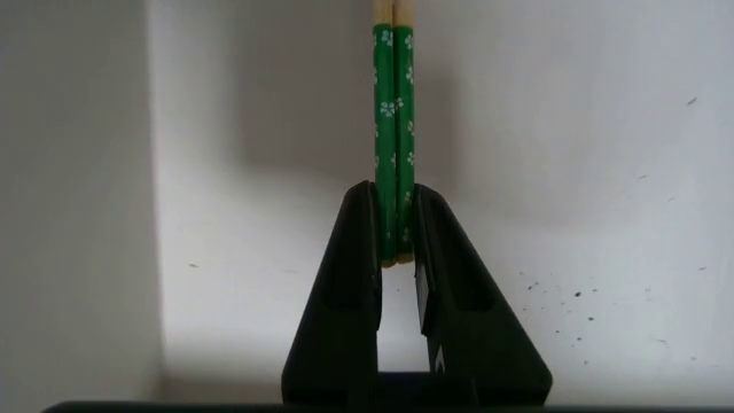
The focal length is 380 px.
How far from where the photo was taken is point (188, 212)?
0.170 meters

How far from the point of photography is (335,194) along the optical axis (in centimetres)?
16.8
